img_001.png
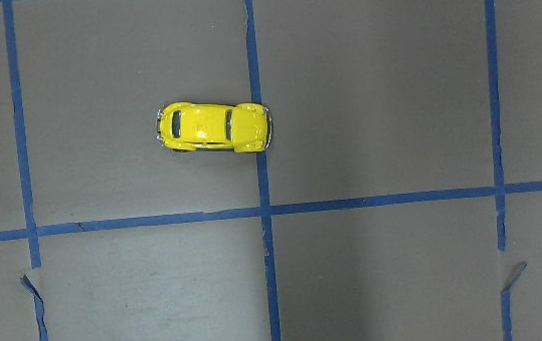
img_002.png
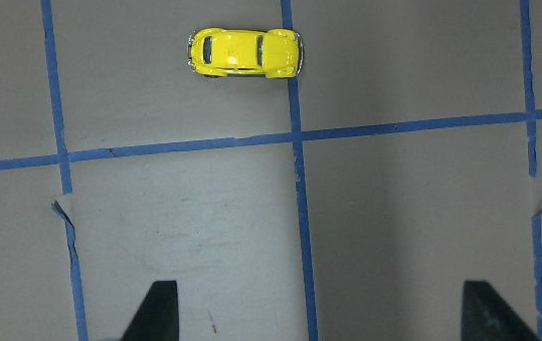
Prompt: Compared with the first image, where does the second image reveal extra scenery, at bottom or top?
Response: bottom

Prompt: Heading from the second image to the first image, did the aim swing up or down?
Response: up

